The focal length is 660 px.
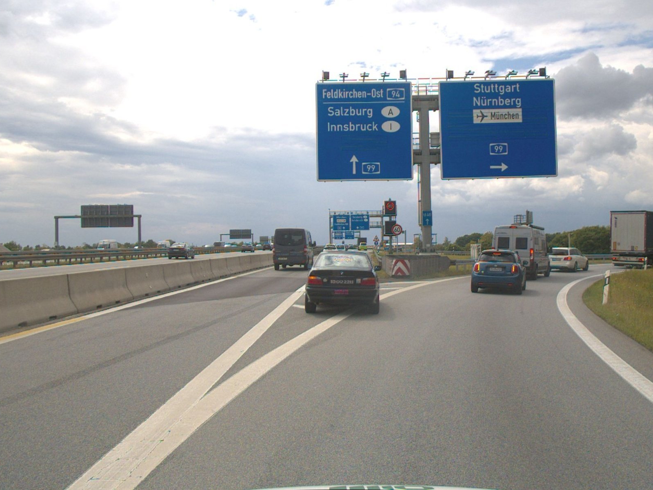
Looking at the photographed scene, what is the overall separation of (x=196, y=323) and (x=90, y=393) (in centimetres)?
600

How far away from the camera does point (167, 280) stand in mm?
21446

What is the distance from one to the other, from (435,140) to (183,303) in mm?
26108

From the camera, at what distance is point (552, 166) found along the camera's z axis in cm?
3911

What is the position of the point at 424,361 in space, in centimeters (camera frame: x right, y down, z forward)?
(132, 150, 882)

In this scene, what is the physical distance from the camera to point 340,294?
13804 millimetres

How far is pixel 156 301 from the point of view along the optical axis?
17305 mm

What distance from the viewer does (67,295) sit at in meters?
14.1

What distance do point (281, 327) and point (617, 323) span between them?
6.84 metres

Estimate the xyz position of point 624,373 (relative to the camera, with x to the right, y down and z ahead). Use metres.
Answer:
(3.69, 1.51, 8.07)

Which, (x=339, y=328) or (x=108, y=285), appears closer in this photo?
(x=339, y=328)

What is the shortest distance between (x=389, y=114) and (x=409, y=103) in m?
1.40

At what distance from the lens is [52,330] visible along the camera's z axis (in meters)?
11.7

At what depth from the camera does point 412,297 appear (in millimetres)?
19629

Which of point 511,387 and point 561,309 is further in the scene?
point 561,309

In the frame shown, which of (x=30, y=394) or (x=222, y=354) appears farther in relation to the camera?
(x=222, y=354)

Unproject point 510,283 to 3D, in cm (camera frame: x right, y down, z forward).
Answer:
(608, 121, 2157)

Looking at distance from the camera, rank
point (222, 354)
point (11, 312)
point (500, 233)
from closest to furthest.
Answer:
1. point (222, 354)
2. point (11, 312)
3. point (500, 233)

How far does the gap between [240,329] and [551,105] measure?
32606 millimetres

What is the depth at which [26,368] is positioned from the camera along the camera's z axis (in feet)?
26.9

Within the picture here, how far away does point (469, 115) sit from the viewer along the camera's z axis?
3930 cm

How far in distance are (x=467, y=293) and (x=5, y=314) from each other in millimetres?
14185

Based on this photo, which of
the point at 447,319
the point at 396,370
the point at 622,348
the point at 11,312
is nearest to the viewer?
the point at 396,370
